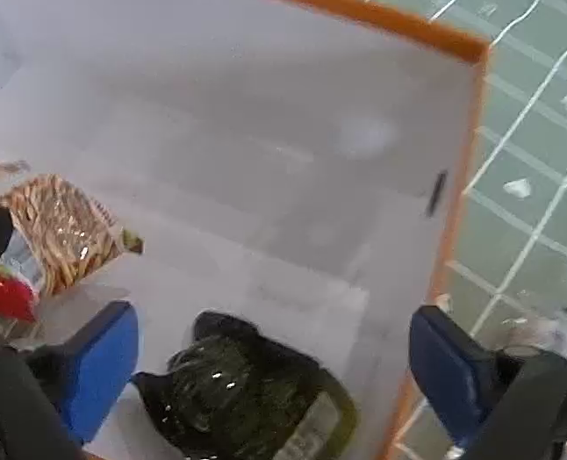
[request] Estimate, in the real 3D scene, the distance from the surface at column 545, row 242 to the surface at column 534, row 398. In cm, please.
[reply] 29.4
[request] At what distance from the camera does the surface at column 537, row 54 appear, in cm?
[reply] 44.6
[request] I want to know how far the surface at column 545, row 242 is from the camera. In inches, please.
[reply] 13.9
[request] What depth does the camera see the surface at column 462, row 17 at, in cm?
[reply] 46.0
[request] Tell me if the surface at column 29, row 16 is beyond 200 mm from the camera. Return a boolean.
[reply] true
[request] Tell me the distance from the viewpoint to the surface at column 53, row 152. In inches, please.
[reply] 13.8
